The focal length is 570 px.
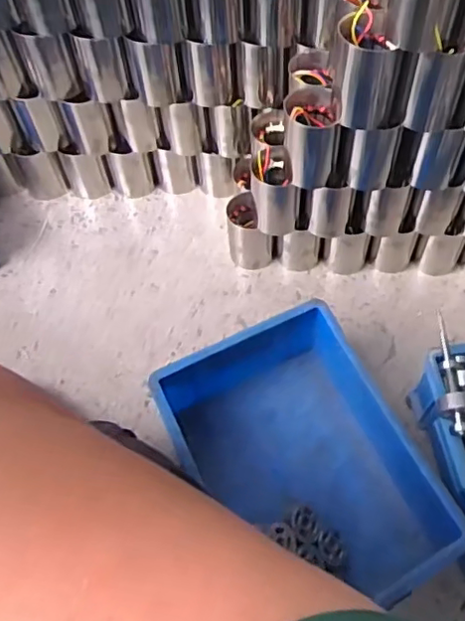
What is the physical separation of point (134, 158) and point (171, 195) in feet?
0.39

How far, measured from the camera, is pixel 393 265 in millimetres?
1106

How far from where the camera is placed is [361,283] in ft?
3.62

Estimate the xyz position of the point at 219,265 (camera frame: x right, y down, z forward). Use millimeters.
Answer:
(-25, -92, 1154)

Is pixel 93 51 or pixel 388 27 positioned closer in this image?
pixel 388 27

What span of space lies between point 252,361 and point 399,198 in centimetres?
37.0

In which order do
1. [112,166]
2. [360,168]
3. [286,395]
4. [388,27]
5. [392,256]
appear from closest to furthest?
[388,27]
[360,168]
[286,395]
[392,256]
[112,166]

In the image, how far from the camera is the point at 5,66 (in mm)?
1026

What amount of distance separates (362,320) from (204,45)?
57.0 cm

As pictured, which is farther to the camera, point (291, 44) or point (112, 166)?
point (112, 166)

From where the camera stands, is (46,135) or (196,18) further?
(46,135)

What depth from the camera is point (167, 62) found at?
949 mm

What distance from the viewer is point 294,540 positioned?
806mm

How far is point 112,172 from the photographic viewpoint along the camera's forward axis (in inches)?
48.08

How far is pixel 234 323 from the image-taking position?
3.574 feet

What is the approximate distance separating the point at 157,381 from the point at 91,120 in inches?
21.35

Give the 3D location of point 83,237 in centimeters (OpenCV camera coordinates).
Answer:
(-30.5, -15.5, 121.4)

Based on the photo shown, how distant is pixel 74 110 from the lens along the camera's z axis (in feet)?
3.53

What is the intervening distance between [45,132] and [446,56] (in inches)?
31.63

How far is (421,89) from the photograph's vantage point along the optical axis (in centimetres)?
72.6

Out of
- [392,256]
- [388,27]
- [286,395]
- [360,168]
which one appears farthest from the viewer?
[392,256]

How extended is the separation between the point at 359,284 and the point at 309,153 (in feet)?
1.13

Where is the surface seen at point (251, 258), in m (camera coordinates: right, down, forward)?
(0.040, -0.103, 1.119)
